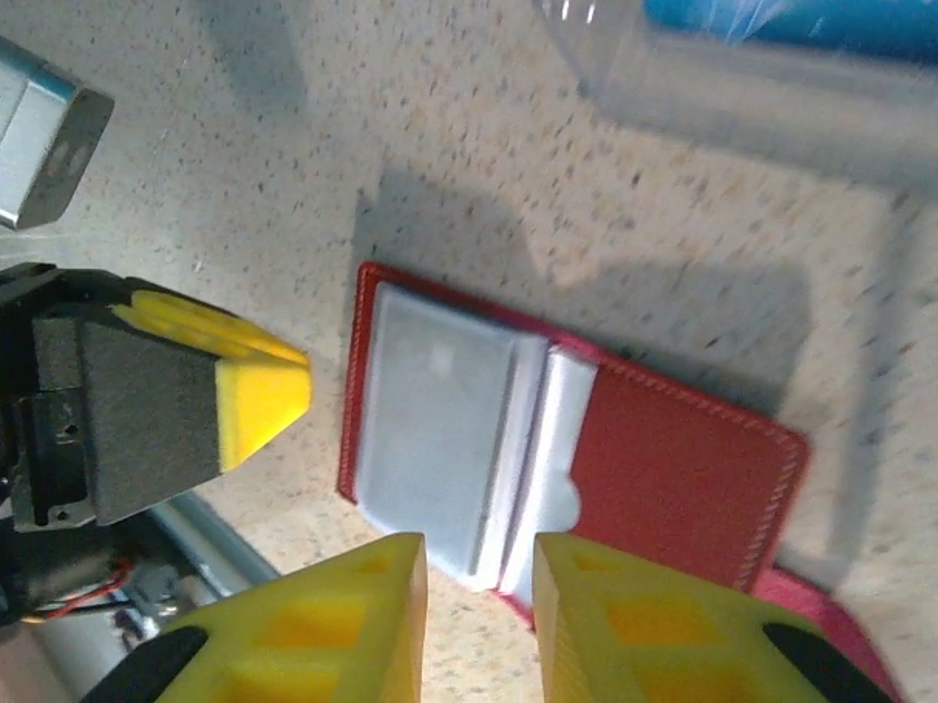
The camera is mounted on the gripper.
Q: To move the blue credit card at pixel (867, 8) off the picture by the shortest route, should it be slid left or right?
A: Right
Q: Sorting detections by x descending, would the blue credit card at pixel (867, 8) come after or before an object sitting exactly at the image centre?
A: Before
